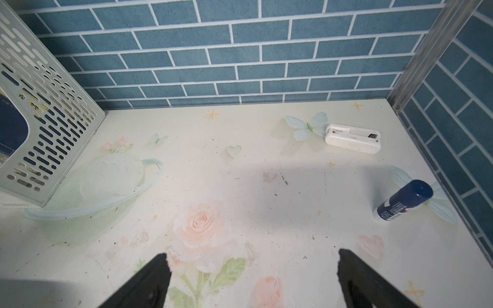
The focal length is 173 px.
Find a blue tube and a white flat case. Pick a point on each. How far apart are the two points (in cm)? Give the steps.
Blue tube: at (402, 202), depth ≈ 23.9 cm
White flat case: at (352, 138), depth ≈ 36.0 cm
Difference across the image ≈ 9.5 cm
Depth difference = 36.0 - 23.9 = 12.1 cm
Distance = √(difference across the image² + depth difference²) = √(9.5² + 12.1²) = 15.4 cm
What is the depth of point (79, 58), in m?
0.433
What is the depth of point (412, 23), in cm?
35.8
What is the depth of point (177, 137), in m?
0.437
